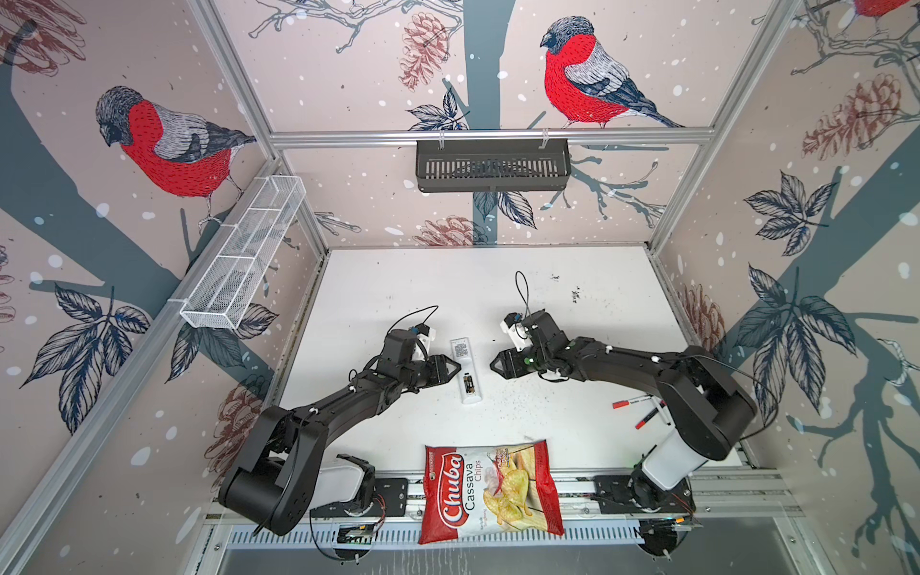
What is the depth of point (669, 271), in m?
1.207
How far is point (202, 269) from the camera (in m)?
0.706
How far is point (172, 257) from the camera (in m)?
0.719
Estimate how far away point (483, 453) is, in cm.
77.0
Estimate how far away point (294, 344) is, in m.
1.064
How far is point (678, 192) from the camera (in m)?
1.103
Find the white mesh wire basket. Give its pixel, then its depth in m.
(220, 298), 0.720 m
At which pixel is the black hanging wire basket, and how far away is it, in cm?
(442, 168), 97.0 cm
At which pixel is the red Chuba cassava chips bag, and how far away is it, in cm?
(474, 490), 71.3 cm
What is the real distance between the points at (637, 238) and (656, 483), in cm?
86.7
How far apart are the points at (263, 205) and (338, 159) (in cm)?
25.3
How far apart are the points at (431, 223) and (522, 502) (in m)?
0.872
